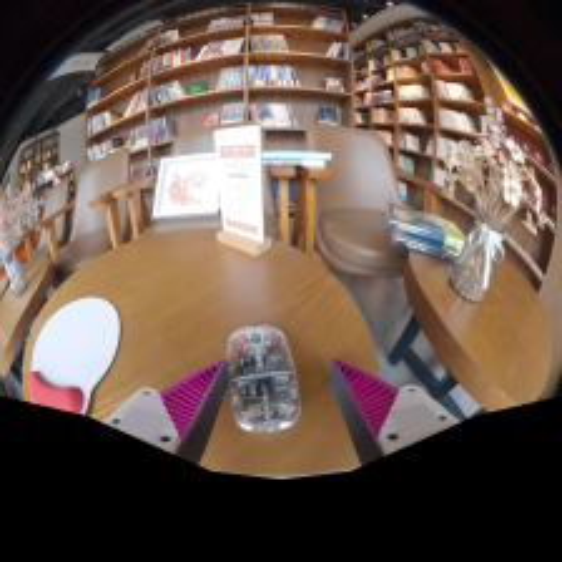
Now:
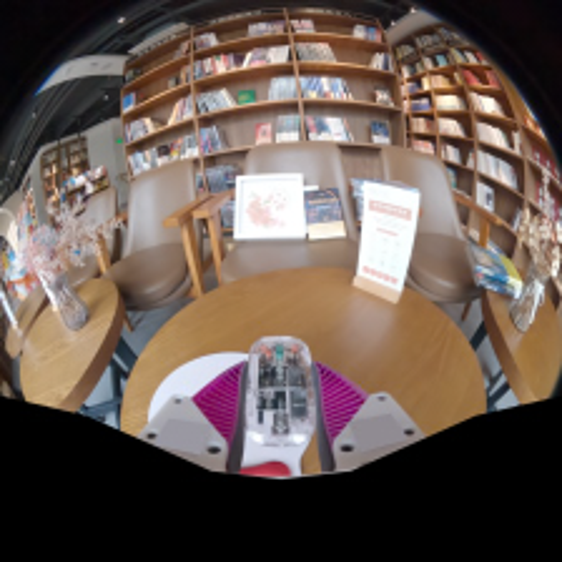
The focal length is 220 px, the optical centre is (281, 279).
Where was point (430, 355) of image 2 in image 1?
[277, 310]
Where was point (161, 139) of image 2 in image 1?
[118, 131]
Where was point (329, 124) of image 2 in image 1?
[274, 111]
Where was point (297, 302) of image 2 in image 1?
[156, 257]
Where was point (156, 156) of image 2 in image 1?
[111, 148]
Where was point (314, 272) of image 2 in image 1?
[189, 233]
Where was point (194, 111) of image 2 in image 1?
[147, 103]
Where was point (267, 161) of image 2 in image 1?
[191, 143]
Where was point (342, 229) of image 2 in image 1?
hidden
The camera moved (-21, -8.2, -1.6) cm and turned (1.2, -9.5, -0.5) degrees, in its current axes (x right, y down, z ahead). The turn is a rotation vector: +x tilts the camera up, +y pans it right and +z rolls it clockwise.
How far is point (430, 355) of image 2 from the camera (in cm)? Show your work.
Match in image 1: (277, 310)
Lens distortion: too large to triangulate
Estimated depth: about 28.9 cm
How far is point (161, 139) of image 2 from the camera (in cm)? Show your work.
Match in image 1: (118, 131)
Lens distortion: too large to triangulate
Estimated depth: about 165.3 cm
